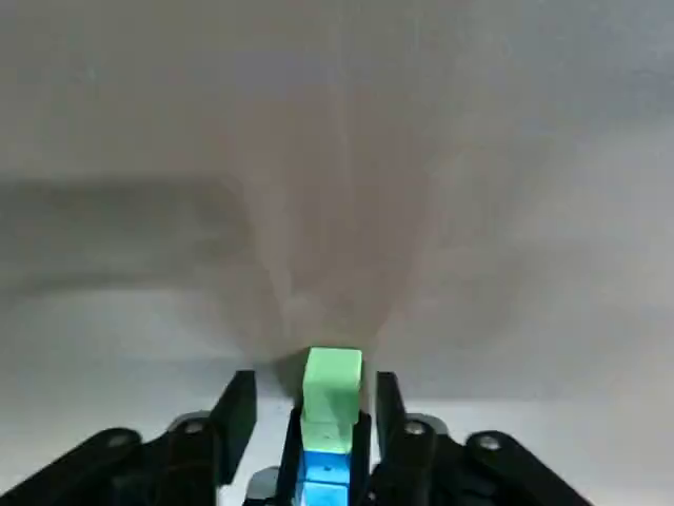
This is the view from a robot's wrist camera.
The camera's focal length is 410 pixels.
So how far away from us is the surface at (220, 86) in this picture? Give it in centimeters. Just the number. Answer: 11.4
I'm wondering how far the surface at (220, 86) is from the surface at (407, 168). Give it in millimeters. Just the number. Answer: 58
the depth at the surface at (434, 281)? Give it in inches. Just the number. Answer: 5.5
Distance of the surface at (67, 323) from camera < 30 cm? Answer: Yes.
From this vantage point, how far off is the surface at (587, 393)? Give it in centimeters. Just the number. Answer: 16.2
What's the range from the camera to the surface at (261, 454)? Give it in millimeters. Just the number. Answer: 191
